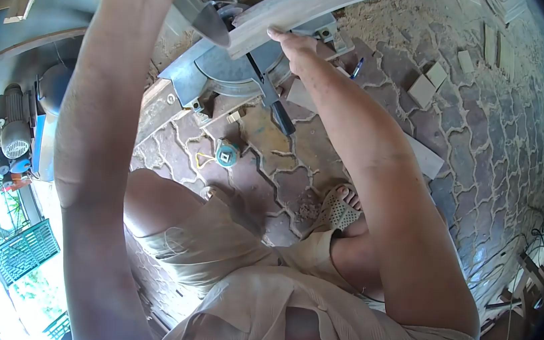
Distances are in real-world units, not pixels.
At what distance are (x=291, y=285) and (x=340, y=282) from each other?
9.7cm

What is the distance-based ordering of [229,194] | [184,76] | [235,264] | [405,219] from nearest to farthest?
[405,219], [235,264], [184,76], [229,194]

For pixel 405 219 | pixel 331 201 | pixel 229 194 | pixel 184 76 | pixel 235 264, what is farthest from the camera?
pixel 229 194

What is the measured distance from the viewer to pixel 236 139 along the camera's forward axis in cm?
61.4

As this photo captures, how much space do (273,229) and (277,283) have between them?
42.3 centimetres

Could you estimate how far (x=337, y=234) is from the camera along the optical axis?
1.255 feet

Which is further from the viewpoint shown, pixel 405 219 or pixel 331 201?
pixel 331 201

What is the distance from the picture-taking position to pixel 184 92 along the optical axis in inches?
19.35

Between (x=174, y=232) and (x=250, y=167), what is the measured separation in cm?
35.0

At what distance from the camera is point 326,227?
0.547 m

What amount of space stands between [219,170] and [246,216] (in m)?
0.181

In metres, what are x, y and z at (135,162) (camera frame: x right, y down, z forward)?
(-0.589, -0.027, 0.751)

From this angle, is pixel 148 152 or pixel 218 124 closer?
pixel 218 124

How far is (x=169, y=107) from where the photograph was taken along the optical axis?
519mm

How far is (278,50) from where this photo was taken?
16.21 inches

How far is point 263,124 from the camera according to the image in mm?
581

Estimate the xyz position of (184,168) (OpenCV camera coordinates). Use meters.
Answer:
(-0.310, -0.003, 0.688)

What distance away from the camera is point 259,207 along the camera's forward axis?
0.664m

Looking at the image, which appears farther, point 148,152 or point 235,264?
point 148,152

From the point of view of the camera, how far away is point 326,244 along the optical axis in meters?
0.349

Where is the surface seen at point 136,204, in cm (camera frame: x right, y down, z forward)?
(-22.5, 6.0, 28.8)

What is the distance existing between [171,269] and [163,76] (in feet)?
1.529

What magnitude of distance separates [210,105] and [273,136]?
0.688 ft
